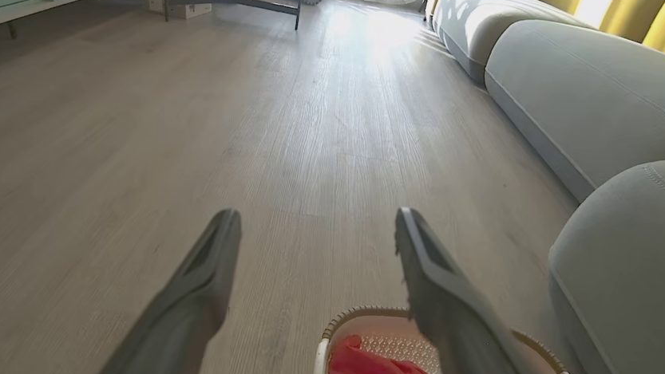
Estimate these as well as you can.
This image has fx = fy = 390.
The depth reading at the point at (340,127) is 1.31m.
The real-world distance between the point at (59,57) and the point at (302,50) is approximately 1.08m.
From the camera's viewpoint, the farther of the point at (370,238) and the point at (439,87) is the point at (439,87).
